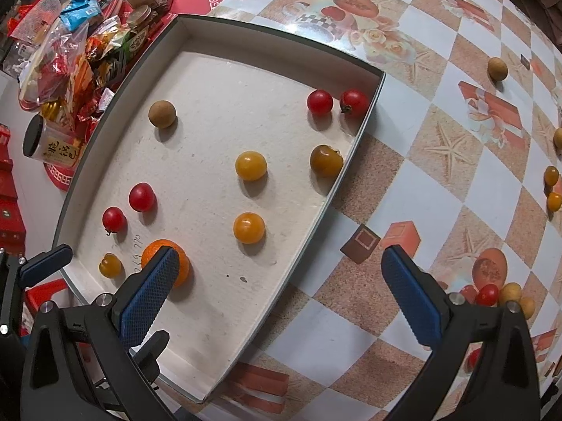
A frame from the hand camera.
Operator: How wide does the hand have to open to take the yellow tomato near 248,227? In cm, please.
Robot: Roughly 2.3 centimeters.
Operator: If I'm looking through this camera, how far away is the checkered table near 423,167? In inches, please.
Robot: Roughly 6.6 inches.
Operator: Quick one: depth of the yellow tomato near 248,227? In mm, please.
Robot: Roughly 156 millimeters.
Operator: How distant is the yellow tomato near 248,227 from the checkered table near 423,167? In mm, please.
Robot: Roughly 141 millimeters.
